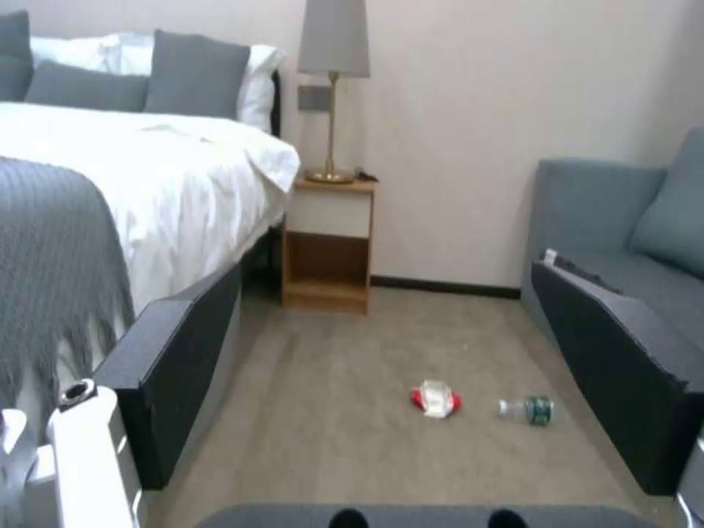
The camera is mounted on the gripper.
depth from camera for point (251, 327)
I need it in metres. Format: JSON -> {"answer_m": 1.48}
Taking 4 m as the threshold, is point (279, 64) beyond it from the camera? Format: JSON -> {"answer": false}
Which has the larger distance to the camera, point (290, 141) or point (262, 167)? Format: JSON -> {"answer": "point (290, 141)"}
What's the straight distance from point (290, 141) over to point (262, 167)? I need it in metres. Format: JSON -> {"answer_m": 0.61}
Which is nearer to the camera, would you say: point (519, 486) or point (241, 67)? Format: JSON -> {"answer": "point (519, 486)"}
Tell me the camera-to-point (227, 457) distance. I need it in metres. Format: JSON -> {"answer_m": 0.90}
